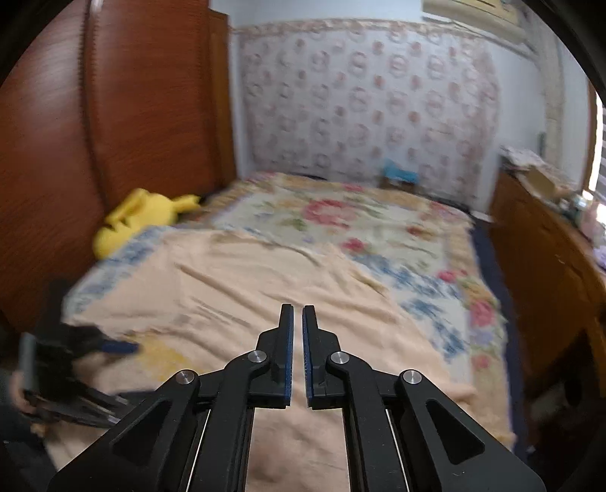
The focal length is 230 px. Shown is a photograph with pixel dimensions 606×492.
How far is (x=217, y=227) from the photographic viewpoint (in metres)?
0.92

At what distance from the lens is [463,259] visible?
0.79 meters

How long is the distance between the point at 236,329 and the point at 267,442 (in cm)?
14.5

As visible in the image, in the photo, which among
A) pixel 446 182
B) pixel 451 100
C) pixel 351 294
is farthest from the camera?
pixel 446 182

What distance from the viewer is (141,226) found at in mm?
736

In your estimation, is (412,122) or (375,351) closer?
(375,351)

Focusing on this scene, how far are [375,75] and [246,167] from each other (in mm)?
1552

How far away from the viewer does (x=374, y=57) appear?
1.29 metres

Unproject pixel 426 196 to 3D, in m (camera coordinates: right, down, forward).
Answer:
(1.060, -0.451, 1.665)

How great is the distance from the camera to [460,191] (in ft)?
5.18

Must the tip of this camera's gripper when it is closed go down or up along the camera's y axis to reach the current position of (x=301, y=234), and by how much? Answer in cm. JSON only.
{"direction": "up", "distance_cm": 10.7}

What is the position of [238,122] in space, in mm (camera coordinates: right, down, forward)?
(-584, -1273, 2003)

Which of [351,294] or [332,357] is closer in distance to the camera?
[332,357]

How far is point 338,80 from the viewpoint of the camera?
1.52 m

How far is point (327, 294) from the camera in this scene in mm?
313

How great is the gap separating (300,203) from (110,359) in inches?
43.01

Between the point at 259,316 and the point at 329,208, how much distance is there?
36.44 inches

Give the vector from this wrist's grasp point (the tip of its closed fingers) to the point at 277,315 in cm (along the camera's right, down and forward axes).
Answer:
(-2.6, 4.5, 15.9)

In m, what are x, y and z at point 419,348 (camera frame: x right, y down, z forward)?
(0.145, 0.116, 0.233)

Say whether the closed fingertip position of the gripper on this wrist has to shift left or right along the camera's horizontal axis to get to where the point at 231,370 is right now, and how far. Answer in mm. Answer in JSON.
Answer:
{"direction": "left", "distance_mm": 23}

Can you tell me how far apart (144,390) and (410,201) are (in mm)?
1353

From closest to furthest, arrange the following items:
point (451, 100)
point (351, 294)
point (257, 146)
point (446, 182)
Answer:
point (351, 294) < point (451, 100) < point (446, 182) < point (257, 146)

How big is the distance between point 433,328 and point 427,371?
72 mm

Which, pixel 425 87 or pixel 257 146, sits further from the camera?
pixel 257 146

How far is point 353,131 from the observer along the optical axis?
1.74 metres

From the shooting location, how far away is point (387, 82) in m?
1.39

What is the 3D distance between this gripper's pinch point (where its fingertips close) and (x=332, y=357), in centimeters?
5.5
